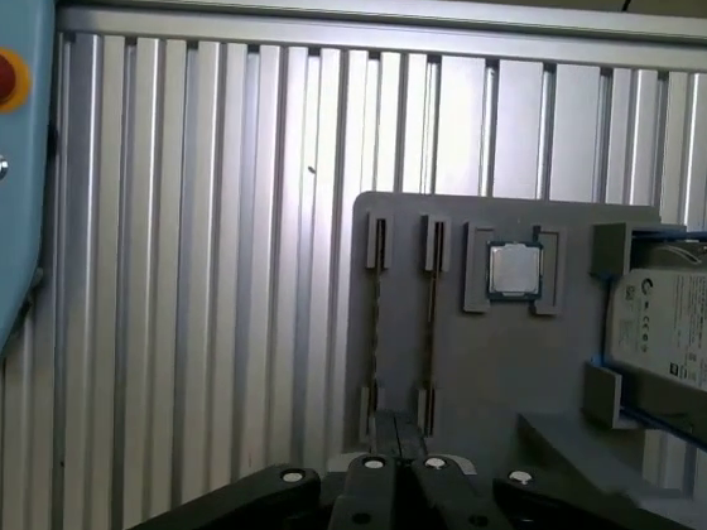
real distance the spot at pixel column 169, row 439 to the spot at pixel column 549, row 406	10 inches
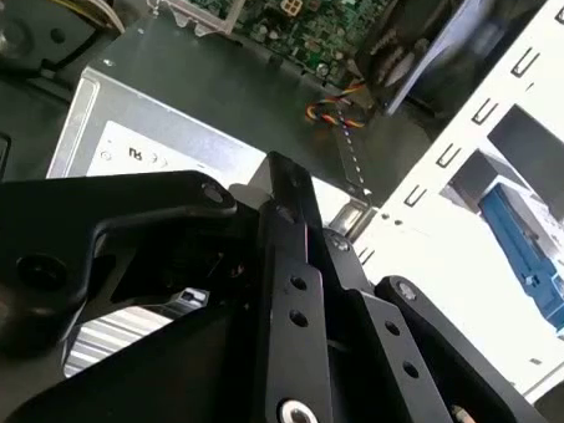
real distance the spot at pixel column 457, row 157 to the spot at pixel column 230, row 126	4 inches
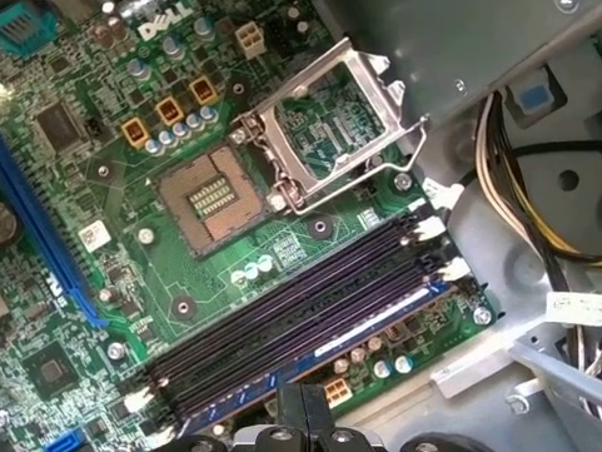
real distance the spot at pixel column 158, row 244 to the spot at pixel column 501, row 217	6 inches
